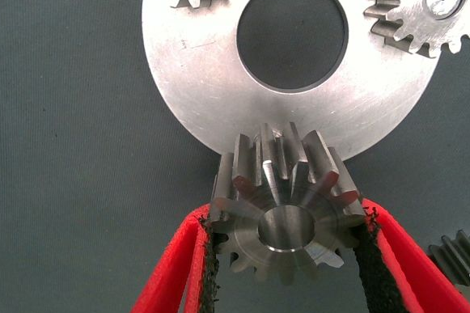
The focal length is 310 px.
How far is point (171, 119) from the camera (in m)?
0.163
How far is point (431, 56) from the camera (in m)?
0.116
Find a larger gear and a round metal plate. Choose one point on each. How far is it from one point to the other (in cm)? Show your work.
Larger gear: at (286, 206), depth ≈ 8.2 cm
Round metal plate: at (205, 84), depth ≈ 14.8 cm
Offset across the image ≈ 5.2 cm
Depth offset = 14.8 − 8.2 = 6.6 cm
Straight-line distance = √(offset across the image² + depth offset²) = √(5.2² + 6.6²) = 8.4 cm
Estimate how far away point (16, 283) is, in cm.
20.8
